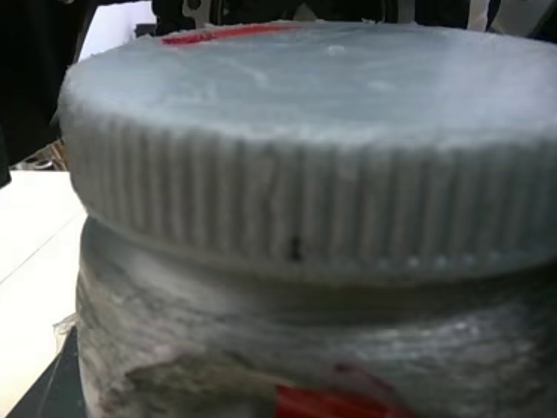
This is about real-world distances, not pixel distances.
Question: Between pixel x=157, y=131 and pixel x=199, y=98, how far is it?
Answer: approx. 6 mm

Question: In this picture, how far from the camera is pixel x=99, y=403?
Answer: approx. 58 mm

Question: From this vantage point, how far off is pixel x=40, y=343?
Answer: approx. 405 mm

Question: distance from camera to pixel x=542, y=187?
Answer: approx. 52 mm

